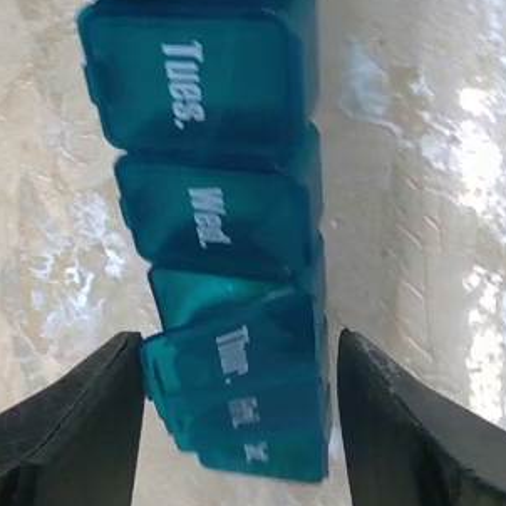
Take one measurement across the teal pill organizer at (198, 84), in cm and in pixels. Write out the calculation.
Actual size: about 2.7 cm
Edge pixels: (196, 5), (211, 158)
Apparent size = sqrt((211 - 196)^2 + (158 - 5)^2) = 154 px
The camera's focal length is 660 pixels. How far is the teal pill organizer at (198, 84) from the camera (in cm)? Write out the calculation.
Depth = focal length * actual size / apparent size = 660 * 2.7 / 154 = 11.6 cm
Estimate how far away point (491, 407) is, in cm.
20.3
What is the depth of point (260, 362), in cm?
15.2
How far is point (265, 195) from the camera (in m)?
0.12
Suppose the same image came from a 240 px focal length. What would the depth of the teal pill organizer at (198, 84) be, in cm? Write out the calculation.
Depth = focal length * actual size / apparent size = 240 * 2.7 / 154 = 4.2 cm
